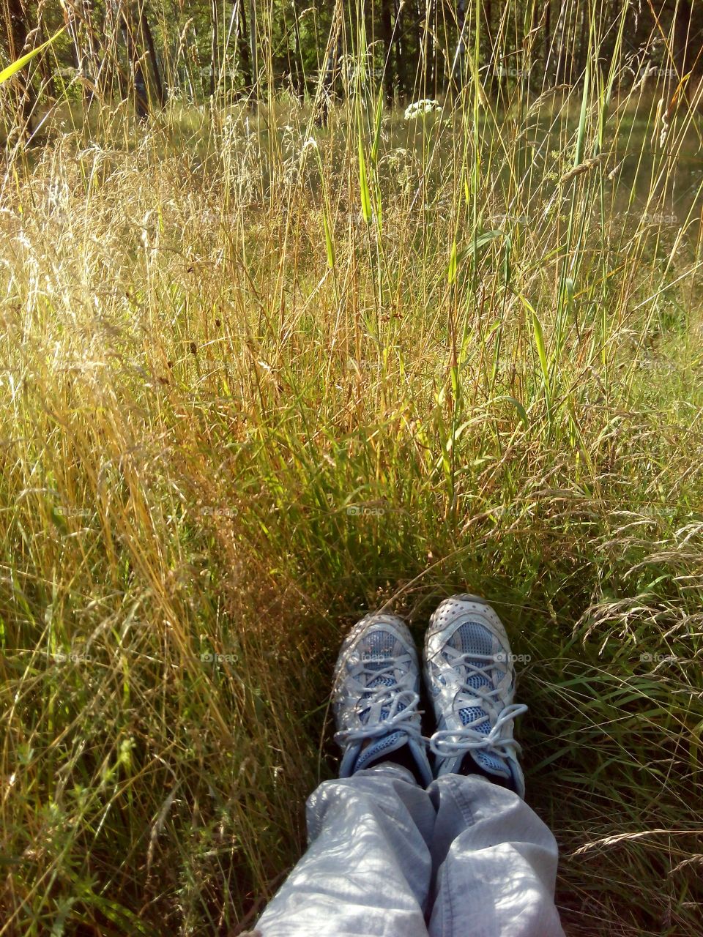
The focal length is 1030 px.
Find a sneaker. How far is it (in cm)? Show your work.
Pixel: (471, 691)
Opposite edges: (457, 595), (488, 775)
Size in the image = sqrt((488 - 457)**2 + (775 - 595)**2) = 183 px
Real size ~ 20.5 cm
Distance from the camera = focal length * real size / size in the image = 1030 * 20.5 / 183 = 115.4 cm
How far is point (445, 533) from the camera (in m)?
1.222
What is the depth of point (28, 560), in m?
1.067
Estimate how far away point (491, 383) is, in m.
1.341
